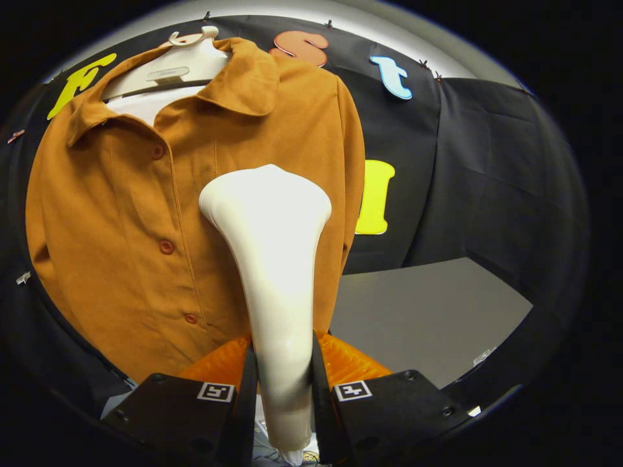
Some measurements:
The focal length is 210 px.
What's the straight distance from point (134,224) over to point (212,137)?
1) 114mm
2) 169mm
1
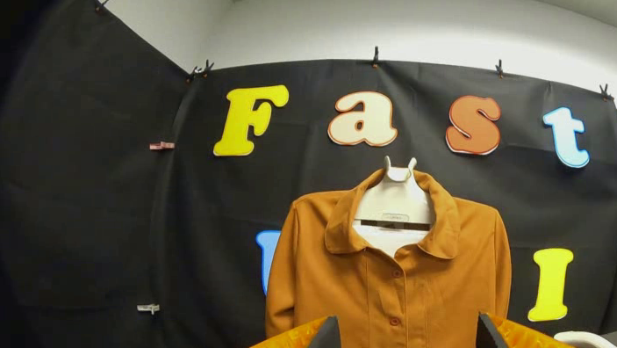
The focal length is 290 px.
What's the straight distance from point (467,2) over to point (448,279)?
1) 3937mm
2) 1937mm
2
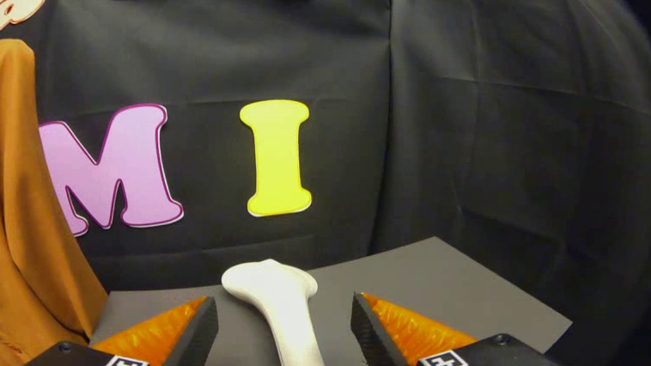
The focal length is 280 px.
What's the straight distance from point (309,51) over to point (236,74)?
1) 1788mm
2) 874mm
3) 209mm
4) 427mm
3
